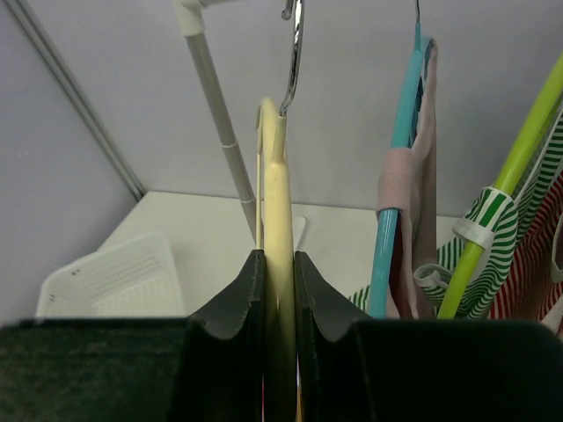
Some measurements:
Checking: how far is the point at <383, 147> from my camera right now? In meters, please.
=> approximately 0.669 meters
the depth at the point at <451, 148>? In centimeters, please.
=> approximately 62.2 centimeters
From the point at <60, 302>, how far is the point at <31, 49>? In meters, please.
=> approximately 0.543 meters
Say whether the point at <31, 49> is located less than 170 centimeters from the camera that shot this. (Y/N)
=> Y
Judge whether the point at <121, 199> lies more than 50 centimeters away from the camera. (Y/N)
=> Y
